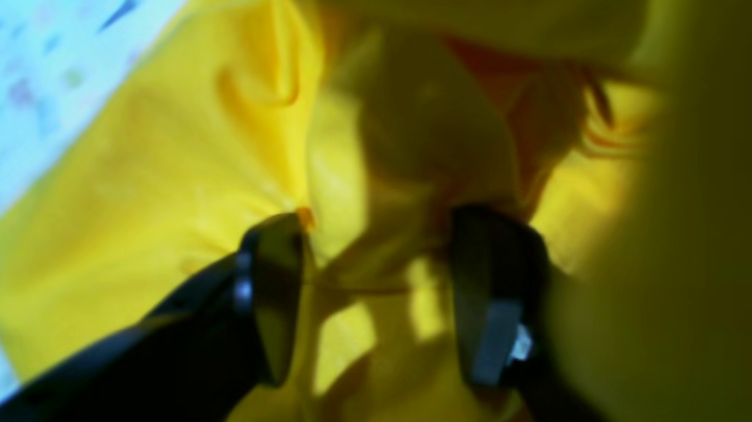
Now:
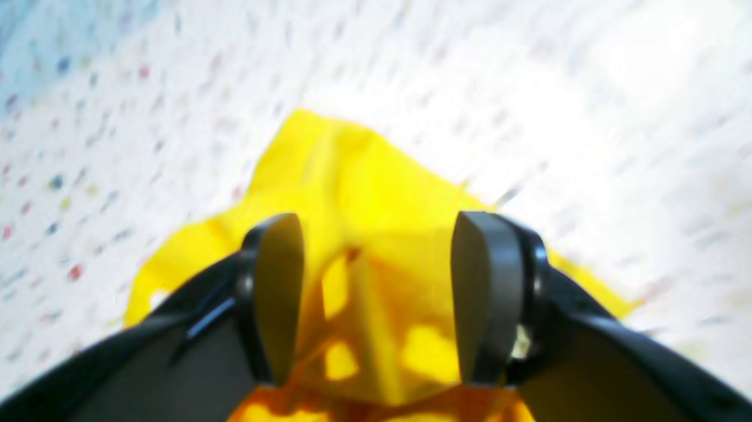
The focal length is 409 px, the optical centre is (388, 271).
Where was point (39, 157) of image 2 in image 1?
out of view
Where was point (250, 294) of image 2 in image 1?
on the gripper
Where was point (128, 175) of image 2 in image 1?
out of view
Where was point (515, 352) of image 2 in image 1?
on the gripper
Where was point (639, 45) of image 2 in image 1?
out of view
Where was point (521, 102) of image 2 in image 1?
out of view
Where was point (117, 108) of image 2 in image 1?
out of view
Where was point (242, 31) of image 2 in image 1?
out of view
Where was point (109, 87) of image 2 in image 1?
out of view
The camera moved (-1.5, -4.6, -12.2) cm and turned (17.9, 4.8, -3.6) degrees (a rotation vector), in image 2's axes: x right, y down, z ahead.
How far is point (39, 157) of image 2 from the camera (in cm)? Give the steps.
Same point in image 1: out of view, so can't triangulate
Depth by eye ≈ 33.1 cm
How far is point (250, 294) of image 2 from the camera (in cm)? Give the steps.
Same point in image 1: it moves with the camera, so can't triangulate
Depth by eye ≈ 8.5 cm
